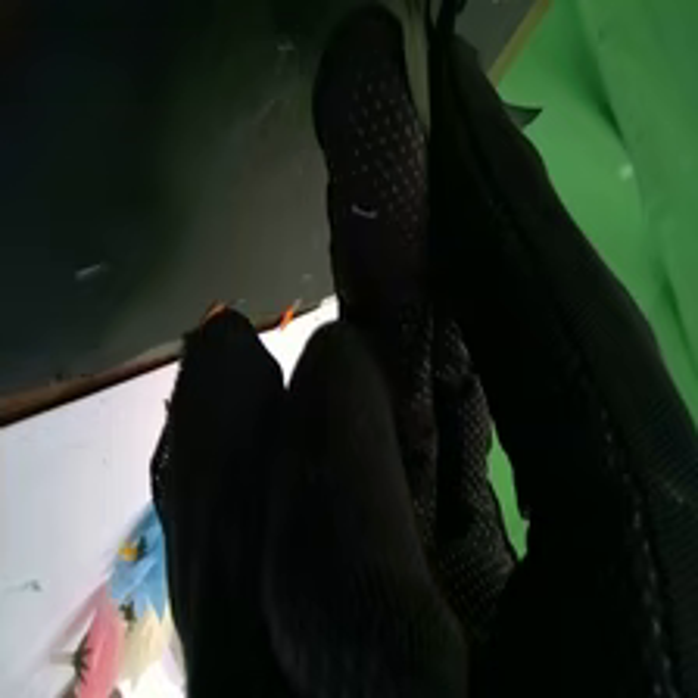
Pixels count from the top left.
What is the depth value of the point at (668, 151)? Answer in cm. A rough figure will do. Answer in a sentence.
I'd estimate 110cm.
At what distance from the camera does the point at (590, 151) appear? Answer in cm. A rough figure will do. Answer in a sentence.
It's about 113cm away.
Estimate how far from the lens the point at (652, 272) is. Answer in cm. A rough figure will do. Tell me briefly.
Approximately 115cm.
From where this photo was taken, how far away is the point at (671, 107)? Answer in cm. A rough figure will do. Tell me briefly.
Estimated at 108cm.
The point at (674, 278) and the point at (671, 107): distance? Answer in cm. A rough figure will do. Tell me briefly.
Straight line: 30cm.
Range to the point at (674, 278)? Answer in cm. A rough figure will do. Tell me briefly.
Estimated at 113cm.
